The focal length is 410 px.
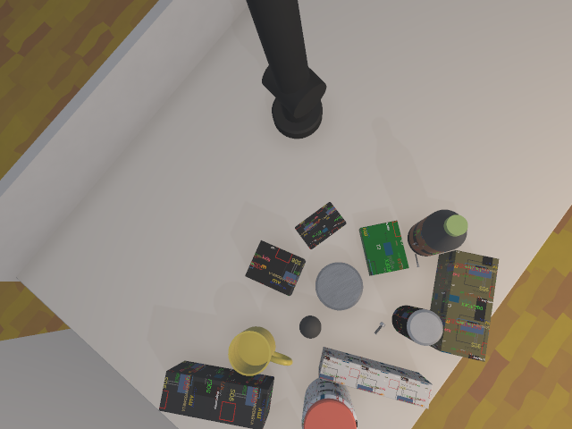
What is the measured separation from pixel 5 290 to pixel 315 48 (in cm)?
137.1

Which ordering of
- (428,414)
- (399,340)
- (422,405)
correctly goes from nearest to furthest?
1. (422,405)
2. (399,340)
3. (428,414)

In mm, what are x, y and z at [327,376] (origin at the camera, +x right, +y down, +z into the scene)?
(66, 257, 643)

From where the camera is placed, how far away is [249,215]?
0.791 metres

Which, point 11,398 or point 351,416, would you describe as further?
point 11,398

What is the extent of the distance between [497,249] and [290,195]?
396 mm

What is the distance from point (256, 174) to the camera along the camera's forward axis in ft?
2.639

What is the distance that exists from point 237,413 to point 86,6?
1678mm

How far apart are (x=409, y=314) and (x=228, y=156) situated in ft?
1.478

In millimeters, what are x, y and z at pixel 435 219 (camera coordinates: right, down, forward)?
(231, 8, 625)

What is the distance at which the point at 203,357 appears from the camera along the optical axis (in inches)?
29.59

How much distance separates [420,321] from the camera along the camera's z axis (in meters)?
0.606

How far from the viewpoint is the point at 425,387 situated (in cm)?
62.9

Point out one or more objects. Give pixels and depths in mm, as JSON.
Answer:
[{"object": "box", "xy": [275, 268], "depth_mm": 697}, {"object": "can", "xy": [339, 286], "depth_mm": 721}, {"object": "mug", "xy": [255, 351], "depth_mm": 742}]

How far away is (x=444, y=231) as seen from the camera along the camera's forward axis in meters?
0.604

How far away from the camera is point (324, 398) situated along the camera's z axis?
59.9 cm

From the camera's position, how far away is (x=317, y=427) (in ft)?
1.893

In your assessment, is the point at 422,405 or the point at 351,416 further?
the point at 422,405
